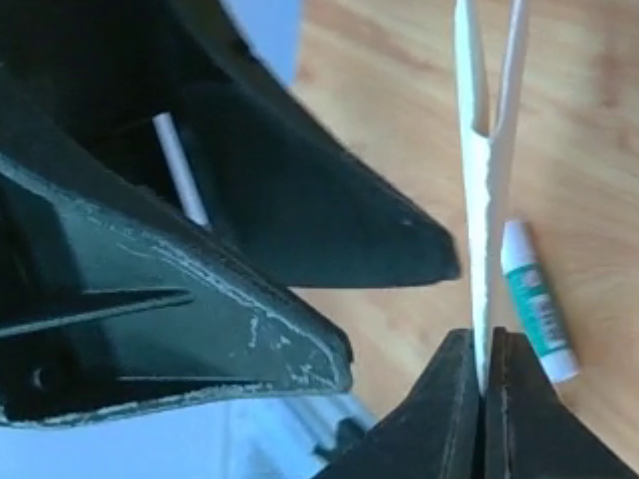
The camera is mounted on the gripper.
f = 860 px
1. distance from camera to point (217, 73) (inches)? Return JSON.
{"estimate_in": 8.9}
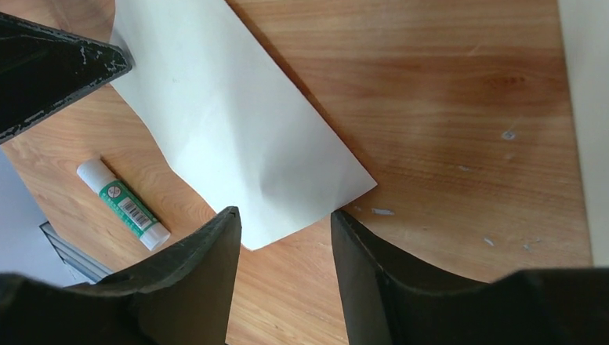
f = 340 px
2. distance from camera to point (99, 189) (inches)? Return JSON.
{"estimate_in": 9.9}
